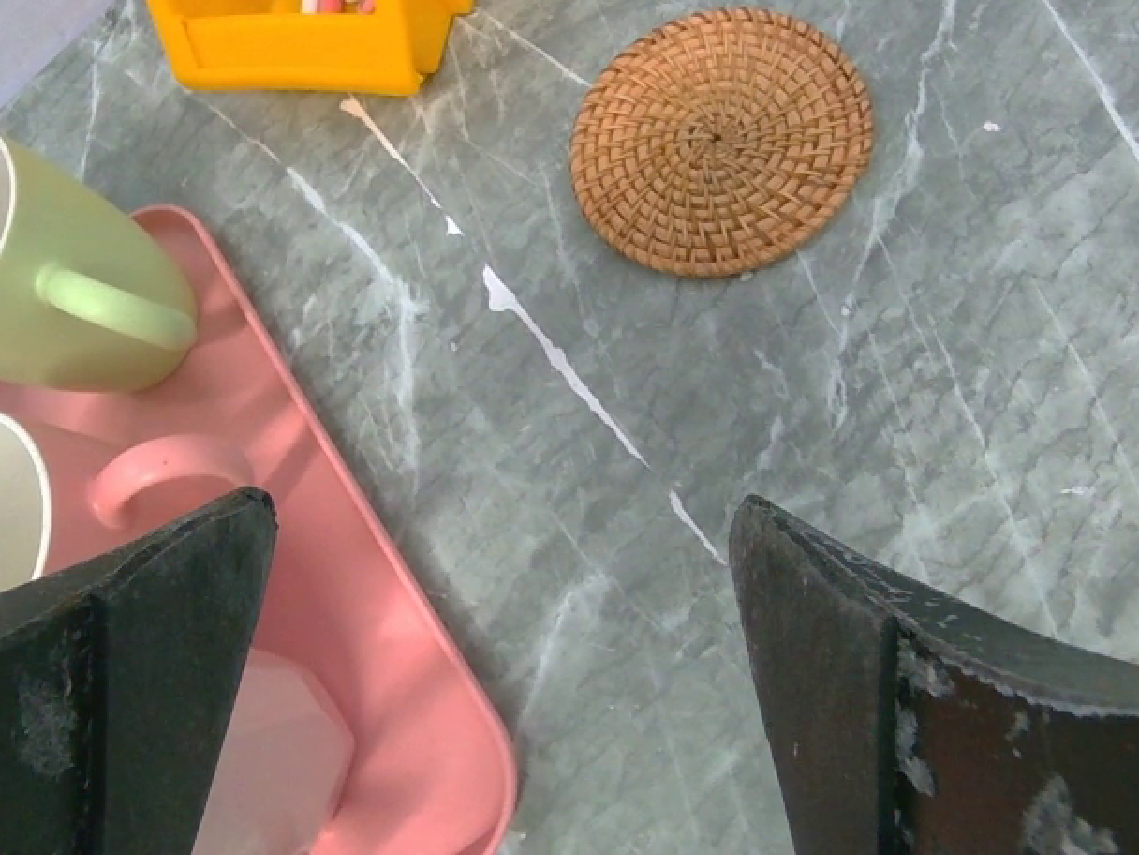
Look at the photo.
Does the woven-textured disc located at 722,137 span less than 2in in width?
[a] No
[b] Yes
a

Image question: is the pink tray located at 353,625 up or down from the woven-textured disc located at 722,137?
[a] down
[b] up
a

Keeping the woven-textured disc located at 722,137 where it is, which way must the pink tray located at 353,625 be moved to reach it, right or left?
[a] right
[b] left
a

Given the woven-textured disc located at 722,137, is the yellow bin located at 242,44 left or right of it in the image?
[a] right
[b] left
b

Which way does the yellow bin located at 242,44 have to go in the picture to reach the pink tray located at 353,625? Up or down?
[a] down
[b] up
a

